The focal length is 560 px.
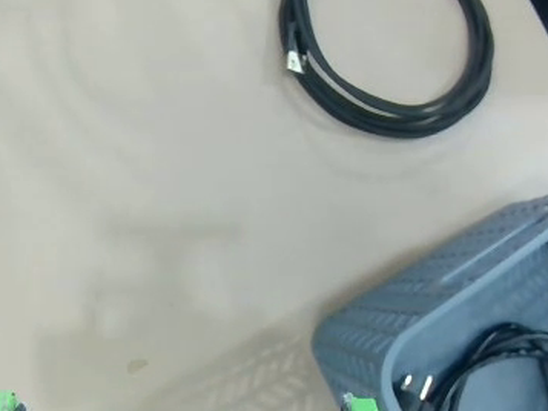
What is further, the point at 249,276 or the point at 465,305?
the point at 465,305

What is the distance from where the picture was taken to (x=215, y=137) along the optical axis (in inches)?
13.51

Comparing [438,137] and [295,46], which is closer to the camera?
[295,46]

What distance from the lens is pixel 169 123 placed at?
1.105 ft

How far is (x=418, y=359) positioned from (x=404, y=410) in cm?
4.4

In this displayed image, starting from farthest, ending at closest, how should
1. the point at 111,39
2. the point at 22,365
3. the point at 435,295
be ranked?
the point at 111,39 > the point at 22,365 > the point at 435,295

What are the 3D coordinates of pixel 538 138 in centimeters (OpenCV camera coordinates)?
(20.9, -5.6, 40.7)

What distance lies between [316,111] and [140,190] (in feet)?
0.410

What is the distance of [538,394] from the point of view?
15.05 inches

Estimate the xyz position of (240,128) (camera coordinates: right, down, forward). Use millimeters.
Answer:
(-21, -49, 347)

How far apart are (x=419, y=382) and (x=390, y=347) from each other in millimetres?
152

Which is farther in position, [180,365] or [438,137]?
[438,137]

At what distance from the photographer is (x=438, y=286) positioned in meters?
0.279

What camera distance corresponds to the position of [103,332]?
31.4 centimetres

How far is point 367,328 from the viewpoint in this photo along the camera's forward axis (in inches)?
11.09

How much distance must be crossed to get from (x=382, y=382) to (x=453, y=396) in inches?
6.14

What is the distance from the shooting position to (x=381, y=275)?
361 mm

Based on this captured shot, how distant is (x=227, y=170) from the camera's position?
0.343m

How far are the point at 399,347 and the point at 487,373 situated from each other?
0.618 ft

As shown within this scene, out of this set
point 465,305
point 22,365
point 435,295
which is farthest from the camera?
point 465,305

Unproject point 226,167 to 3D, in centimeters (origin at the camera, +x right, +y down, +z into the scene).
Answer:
(-2.9, -2.3, 34.3)

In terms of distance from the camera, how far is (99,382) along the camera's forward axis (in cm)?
31.0

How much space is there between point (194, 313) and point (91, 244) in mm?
75
